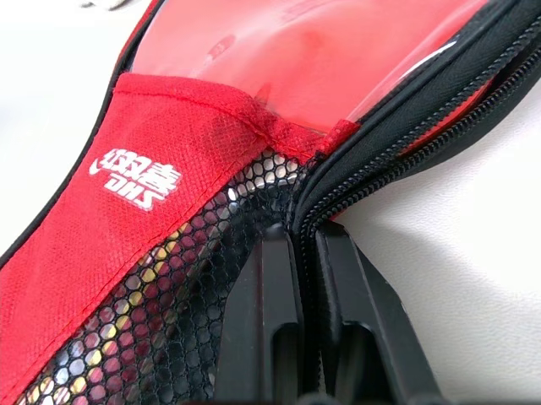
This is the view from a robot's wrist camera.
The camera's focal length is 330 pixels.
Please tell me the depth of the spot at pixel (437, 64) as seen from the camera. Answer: approx. 7.5 cm
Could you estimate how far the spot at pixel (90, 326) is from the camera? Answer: approx. 9.0 cm
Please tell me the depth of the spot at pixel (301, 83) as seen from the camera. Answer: approx. 10.7 cm
